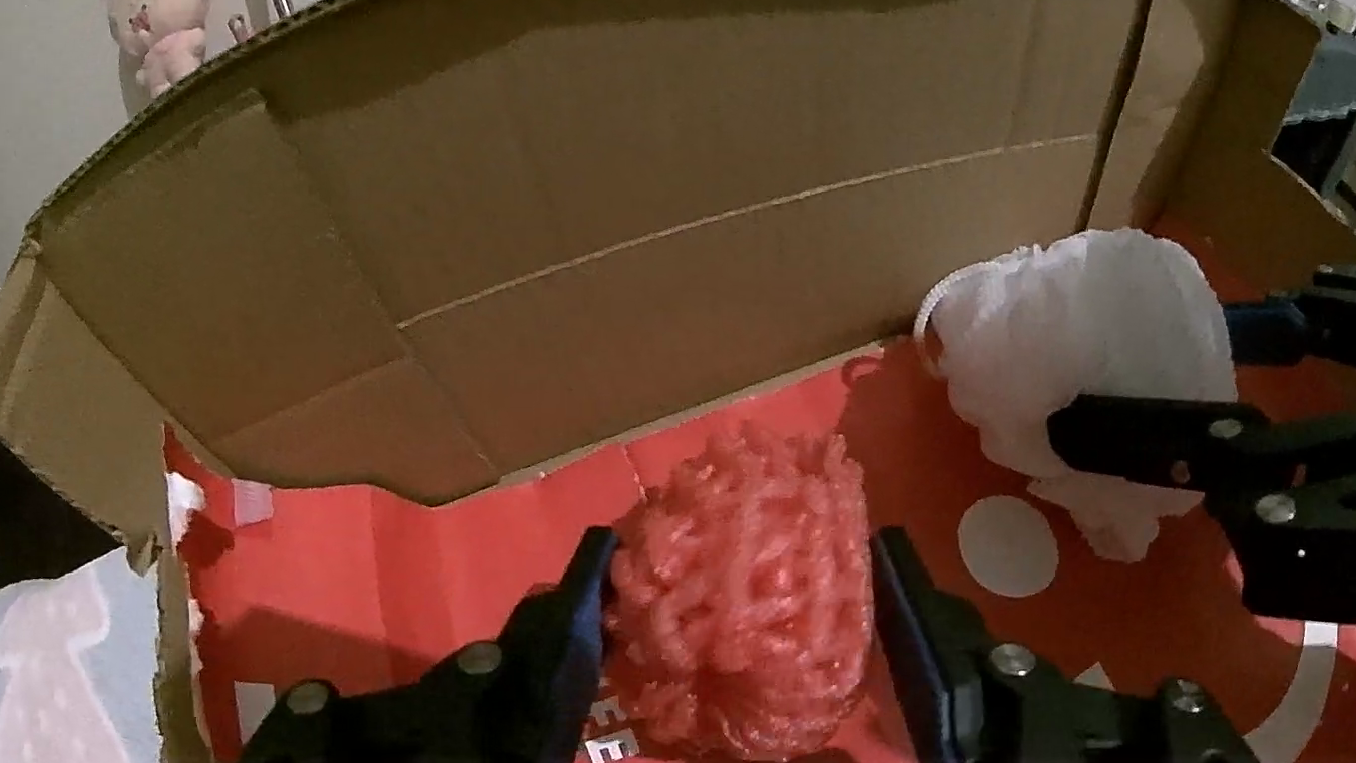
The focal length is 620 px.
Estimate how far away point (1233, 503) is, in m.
0.081
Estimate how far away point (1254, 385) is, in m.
0.180
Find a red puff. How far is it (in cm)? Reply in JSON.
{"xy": [740, 616], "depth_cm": 8.9}
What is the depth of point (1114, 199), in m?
0.186
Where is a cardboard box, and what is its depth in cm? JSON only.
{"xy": [539, 195], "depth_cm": 11.2}
